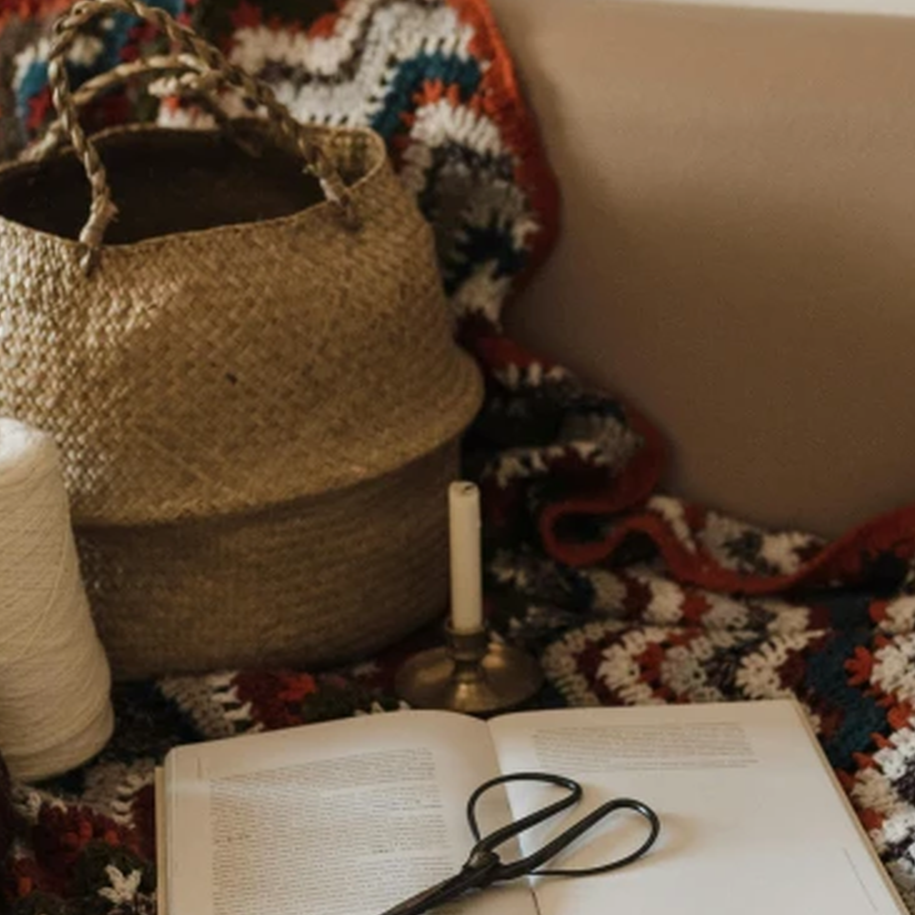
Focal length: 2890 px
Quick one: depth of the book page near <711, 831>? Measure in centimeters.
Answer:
128.6 centimeters
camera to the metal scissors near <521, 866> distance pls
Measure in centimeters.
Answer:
124.6 centimeters
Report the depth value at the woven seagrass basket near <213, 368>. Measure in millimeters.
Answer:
1358 millimeters
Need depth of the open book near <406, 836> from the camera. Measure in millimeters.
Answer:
1281 millimeters
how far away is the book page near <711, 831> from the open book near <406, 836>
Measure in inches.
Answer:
5.3 inches
